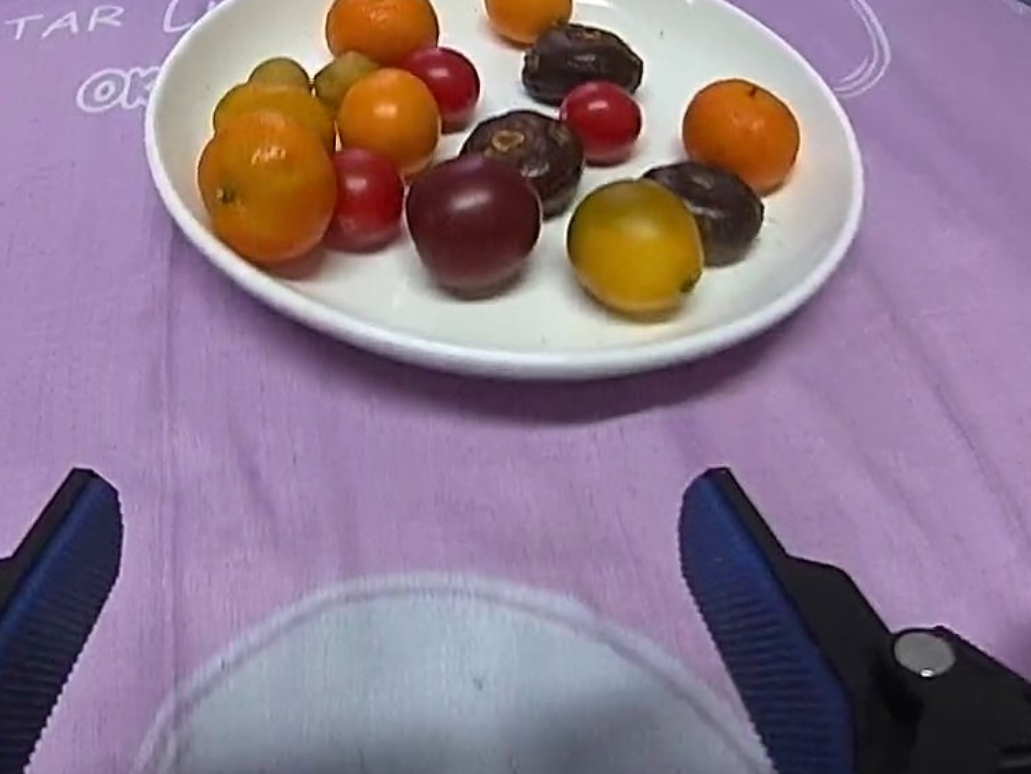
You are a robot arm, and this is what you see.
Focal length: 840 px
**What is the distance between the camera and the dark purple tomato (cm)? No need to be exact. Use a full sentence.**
The dark purple tomato has a depth from the camera of 24 centimetres.

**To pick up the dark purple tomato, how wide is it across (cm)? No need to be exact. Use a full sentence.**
The dark purple tomato has a width of 4 centimetres.

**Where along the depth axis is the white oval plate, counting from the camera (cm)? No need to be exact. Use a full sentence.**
In this image, the depth of the white oval plate is roughly 22 centimetres.

